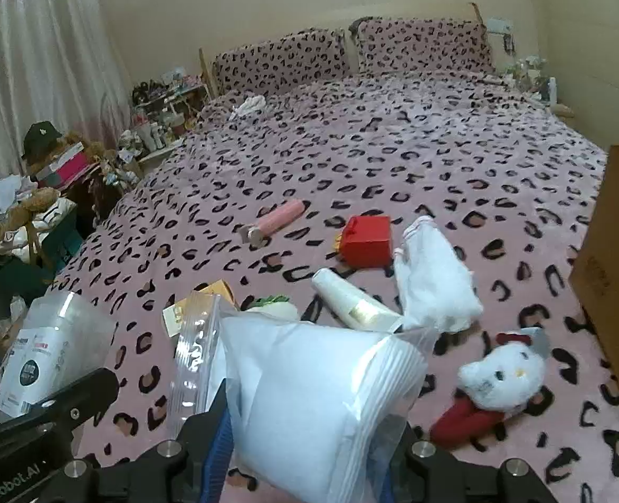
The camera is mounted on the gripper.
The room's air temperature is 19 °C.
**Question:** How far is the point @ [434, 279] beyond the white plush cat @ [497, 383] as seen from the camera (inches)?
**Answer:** approx. 3.5 inches

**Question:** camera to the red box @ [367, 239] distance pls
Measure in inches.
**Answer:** approx. 13.8 inches

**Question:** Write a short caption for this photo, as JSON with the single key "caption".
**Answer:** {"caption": "A robot gripper holds a clear packet of something white over a bed scattered with small items"}

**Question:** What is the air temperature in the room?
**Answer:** 19 °C

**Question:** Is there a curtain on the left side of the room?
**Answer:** Yes, there is.

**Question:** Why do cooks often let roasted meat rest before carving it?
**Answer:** Resting helps the meat hold on to its juices when it is cut.

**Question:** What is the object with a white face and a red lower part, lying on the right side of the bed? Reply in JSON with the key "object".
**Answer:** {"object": "plush toy"}

